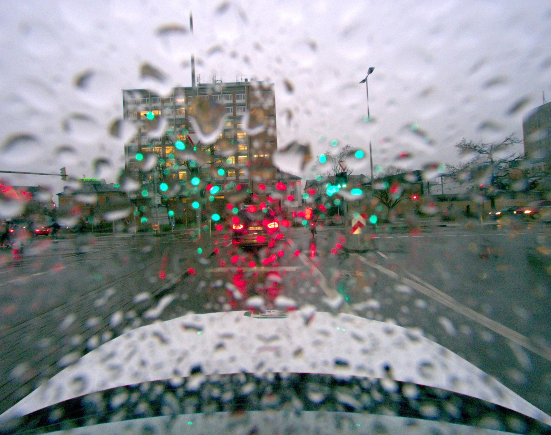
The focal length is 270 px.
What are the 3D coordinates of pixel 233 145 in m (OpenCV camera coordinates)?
(-1.70, -2.81, 10.61)

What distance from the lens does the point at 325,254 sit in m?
10.6

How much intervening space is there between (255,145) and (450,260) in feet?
24.8

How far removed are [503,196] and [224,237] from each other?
208ft

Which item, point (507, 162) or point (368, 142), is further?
point (507, 162)

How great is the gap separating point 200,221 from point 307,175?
42.6m

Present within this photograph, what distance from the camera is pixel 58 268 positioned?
8.43 m

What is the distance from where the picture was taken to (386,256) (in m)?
10.1

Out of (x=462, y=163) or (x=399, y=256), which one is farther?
(x=462, y=163)

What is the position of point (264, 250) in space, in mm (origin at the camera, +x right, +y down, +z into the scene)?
(-434, 1139, 9626)

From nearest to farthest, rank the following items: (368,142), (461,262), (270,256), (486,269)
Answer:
1. (486,269)
2. (461,262)
3. (270,256)
4. (368,142)

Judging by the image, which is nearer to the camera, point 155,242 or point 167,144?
point 167,144

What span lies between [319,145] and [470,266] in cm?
822

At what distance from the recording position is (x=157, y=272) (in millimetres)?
6413

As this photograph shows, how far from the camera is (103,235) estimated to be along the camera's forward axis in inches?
1164

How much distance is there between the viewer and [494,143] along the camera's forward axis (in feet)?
149

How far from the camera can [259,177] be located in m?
75.9

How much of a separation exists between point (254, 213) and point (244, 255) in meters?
1.50

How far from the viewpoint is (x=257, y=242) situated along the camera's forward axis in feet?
31.6

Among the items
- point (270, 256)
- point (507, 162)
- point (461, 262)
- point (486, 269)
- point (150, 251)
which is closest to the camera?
point (486, 269)

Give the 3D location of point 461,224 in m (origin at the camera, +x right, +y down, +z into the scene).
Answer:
(14.02, 0.50, 21.48)

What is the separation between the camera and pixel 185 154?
1021 cm

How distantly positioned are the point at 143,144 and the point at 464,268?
10515 millimetres
